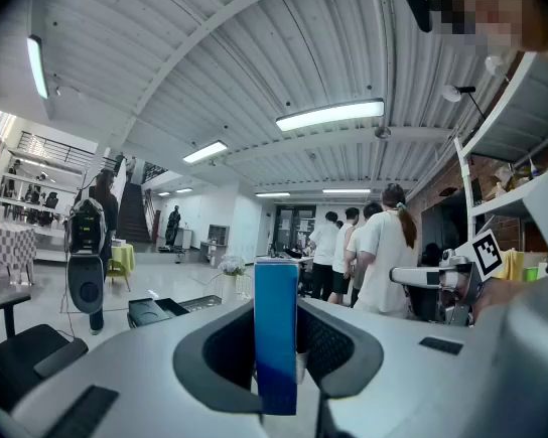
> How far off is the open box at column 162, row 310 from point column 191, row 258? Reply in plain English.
It's about 4.21 meters.
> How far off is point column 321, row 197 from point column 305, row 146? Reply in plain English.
It's about 2.48 meters.
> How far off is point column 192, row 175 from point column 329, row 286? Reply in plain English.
It's about 4.47 meters.
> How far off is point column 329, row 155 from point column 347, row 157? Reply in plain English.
It's about 0.35 meters.
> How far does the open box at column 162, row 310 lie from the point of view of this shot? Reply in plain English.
The depth is 0.57 meters.
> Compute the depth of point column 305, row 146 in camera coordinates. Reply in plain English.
I'd say 2.34 meters.
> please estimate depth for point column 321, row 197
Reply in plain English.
Point column 321, row 197 sits about 4.56 meters away.
